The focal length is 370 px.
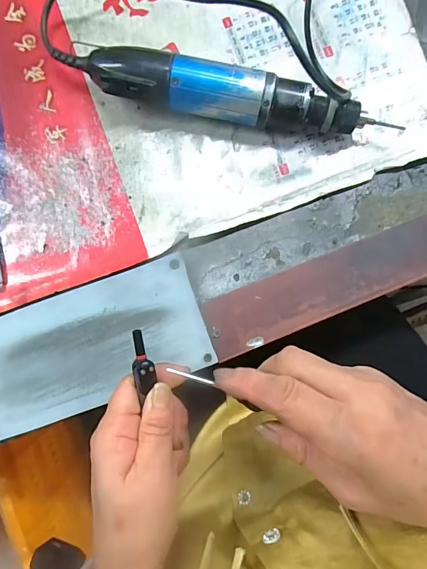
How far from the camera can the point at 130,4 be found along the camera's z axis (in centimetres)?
31.7

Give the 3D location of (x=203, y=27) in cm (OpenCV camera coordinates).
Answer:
(-0.8, -22.0, 31.7)

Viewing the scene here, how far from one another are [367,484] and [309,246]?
18.0 centimetres

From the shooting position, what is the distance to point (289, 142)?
1.016 ft

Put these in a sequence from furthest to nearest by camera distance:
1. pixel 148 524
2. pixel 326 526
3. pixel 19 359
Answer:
pixel 19 359 > pixel 326 526 > pixel 148 524

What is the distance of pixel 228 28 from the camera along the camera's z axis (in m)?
0.317

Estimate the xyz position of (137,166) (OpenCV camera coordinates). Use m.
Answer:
(-0.063, -0.098, 0.307)

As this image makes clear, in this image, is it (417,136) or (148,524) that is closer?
(148,524)

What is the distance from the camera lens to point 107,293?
0.965ft

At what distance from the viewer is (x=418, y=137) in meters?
0.305

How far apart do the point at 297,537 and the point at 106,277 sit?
224mm

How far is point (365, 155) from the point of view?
309 mm

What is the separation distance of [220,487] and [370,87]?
0.368 meters

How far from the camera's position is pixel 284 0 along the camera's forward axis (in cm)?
31.6

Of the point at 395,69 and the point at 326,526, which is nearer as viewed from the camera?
the point at 326,526

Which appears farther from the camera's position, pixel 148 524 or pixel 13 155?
pixel 13 155

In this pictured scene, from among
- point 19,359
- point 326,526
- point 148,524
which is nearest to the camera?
point 148,524

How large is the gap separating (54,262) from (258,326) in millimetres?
174

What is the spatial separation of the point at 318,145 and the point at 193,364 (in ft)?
0.683

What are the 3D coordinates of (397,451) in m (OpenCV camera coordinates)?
(0.086, 0.077, 0.172)

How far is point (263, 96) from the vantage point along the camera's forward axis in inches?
10.80

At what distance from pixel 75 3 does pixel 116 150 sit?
0.136 m

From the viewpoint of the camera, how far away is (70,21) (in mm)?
316
